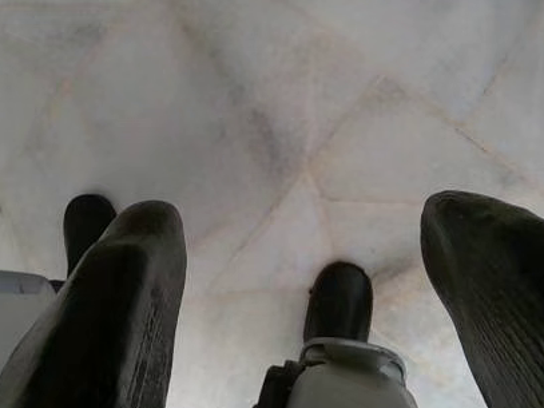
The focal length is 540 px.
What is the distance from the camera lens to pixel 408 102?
2.096ft

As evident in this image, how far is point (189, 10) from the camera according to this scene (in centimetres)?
66.8

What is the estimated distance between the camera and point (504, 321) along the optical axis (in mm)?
74

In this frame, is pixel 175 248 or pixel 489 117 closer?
pixel 175 248

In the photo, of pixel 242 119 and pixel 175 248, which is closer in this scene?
pixel 175 248

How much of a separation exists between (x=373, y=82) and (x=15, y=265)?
1.647 ft

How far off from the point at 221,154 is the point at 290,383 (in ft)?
1.287

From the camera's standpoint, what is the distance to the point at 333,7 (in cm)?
65.1

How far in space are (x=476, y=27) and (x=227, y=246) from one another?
1.282 feet

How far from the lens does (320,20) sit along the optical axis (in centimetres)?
65.2

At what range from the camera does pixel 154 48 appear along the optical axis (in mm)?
672

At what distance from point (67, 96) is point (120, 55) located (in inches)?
3.45

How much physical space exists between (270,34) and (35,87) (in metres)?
0.313

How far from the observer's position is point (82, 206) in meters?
0.660

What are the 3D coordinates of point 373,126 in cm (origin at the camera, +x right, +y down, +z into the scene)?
(11.9, -9.1, 64.1)

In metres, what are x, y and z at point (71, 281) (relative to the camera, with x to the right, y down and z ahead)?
(-0.026, 0.010, 0.071)

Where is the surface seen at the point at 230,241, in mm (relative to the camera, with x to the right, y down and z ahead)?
(-50, 45, 653)

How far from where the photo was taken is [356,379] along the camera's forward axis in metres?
0.271

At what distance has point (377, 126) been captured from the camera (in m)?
0.641

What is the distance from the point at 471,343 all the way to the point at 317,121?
0.574 meters

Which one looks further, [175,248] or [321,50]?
[321,50]
